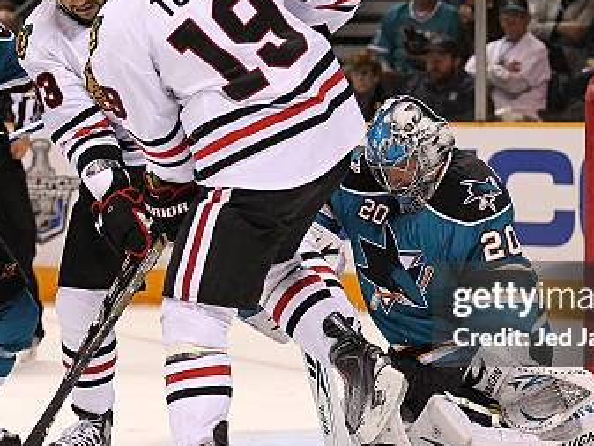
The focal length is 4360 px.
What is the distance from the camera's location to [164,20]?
7141mm

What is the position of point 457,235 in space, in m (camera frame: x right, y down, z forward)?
(0.30, 0.02, 8.29)

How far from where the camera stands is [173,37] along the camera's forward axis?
23.4 ft

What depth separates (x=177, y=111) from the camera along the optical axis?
24.0ft

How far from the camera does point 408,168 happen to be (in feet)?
26.6

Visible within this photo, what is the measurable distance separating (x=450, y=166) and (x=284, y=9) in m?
1.05

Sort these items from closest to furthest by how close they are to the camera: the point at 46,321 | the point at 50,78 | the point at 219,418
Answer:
1. the point at 219,418
2. the point at 50,78
3. the point at 46,321

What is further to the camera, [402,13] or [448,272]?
[402,13]

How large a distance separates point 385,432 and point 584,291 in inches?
89.0

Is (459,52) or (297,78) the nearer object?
(297,78)

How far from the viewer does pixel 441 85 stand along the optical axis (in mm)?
15220

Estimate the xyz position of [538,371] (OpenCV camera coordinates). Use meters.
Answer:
(0.47, 0.29, 8.43)

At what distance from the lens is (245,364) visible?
1247 centimetres

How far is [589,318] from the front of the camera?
9988mm

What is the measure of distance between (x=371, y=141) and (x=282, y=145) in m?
0.86

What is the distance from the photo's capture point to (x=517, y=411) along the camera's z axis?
8382 millimetres

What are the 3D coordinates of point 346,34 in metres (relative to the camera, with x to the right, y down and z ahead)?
(0.18, -0.69, 15.87)

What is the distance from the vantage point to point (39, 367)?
1244 centimetres

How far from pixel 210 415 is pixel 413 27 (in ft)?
27.7

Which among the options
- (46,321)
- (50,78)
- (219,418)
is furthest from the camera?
(46,321)

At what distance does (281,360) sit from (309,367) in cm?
436

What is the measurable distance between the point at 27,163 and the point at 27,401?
4641 mm
